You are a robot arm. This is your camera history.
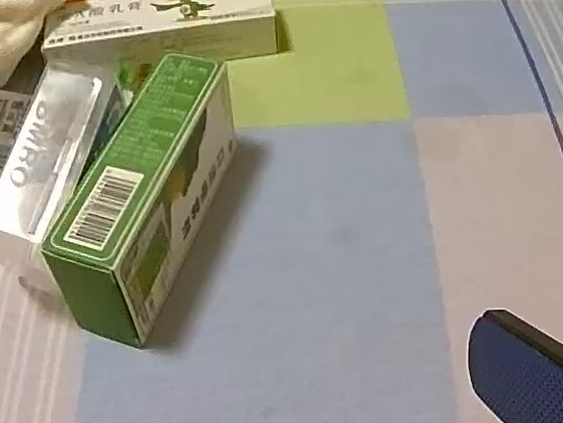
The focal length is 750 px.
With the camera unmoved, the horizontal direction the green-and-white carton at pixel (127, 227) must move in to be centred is right.
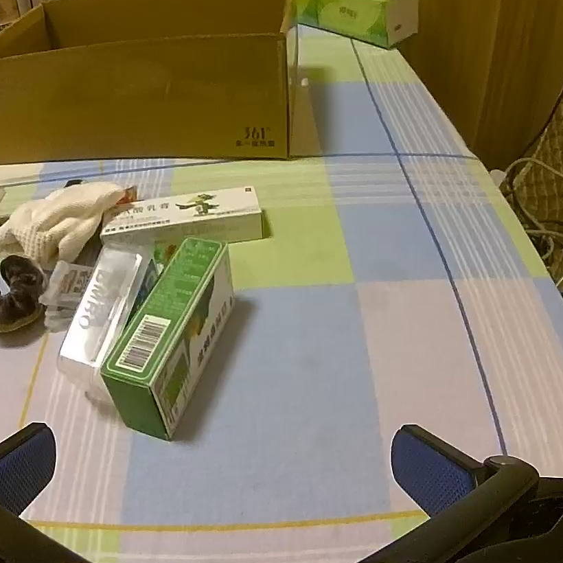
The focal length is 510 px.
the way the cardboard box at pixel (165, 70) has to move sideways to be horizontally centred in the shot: right.
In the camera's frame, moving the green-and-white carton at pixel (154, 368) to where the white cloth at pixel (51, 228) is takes 9 centimetres to the left, 9 centimetres up and 10 centimetres forward.
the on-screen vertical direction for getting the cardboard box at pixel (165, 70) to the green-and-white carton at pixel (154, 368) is down
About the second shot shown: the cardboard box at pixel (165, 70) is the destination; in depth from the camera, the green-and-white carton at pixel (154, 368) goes farther
